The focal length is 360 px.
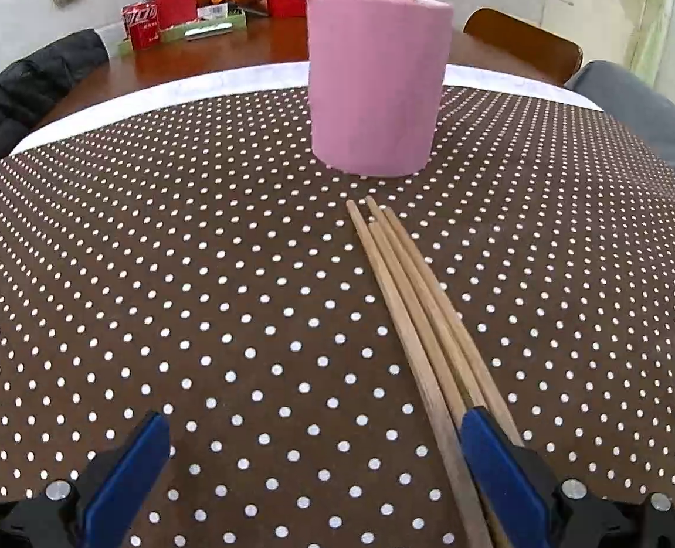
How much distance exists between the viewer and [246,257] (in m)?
0.166

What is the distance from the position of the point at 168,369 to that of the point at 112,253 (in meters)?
0.083

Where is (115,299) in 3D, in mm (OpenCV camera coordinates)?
(-104, 10, 147)

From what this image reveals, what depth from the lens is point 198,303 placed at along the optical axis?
148 millimetres

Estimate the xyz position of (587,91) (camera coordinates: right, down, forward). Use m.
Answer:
(0.490, -0.370, 0.514)

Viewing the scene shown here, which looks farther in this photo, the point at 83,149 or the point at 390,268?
the point at 83,149

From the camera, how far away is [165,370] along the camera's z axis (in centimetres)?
12.6

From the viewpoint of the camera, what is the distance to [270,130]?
0.250 m

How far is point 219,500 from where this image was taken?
9.6cm

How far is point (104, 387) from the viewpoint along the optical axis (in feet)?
0.387

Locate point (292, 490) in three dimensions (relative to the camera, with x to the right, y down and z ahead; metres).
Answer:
(-0.014, 0.069, 0.101)

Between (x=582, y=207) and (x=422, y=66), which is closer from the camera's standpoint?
(x=422, y=66)

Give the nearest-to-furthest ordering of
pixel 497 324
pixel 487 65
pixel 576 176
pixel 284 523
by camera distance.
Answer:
1. pixel 284 523
2. pixel 497 324
3. pixel 576 176
4. pixel 487 65

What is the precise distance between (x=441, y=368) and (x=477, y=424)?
0.033 meters

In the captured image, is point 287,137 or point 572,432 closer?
point 572,432

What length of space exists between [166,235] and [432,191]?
0.148m

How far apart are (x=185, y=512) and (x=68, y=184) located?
0.793 feet

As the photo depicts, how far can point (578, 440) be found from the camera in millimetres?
102

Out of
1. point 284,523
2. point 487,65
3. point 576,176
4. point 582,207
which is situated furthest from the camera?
point 487,65

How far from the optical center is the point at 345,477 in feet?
0.342

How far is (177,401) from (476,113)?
0.314 metres

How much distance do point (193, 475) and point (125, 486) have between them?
0.037 meters

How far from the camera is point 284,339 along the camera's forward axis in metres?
0.139
